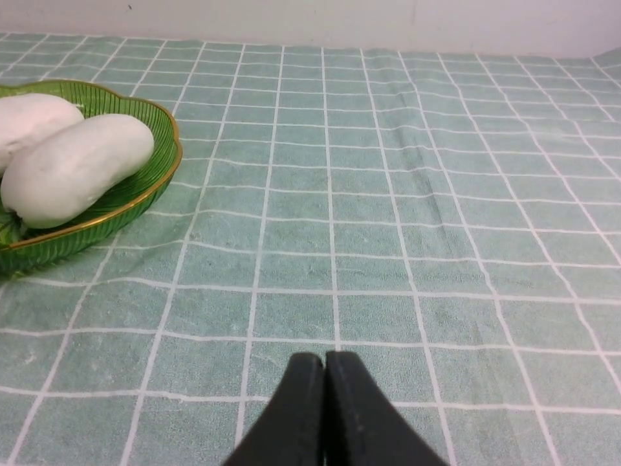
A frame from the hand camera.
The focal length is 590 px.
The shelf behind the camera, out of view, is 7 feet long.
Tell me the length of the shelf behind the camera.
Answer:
The shelf behind the camera is 7 feet long.
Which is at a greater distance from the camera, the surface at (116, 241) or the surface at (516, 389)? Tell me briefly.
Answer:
My answer is the surface at (116, 241).
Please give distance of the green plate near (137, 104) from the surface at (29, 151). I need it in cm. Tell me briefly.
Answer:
Approximately 13cm.
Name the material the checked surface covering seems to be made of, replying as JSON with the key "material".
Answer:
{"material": "fabric"}
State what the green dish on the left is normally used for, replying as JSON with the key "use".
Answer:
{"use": "holding or serving food"}
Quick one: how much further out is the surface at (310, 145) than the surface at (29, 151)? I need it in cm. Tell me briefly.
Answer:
Something like 14cm.
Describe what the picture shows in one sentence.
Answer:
A dark gripper points over a pale green cloth with a white grid pattern, and a green dish with a gold-coloured rim holding two whitish, rounded oblong objects sits at the left.
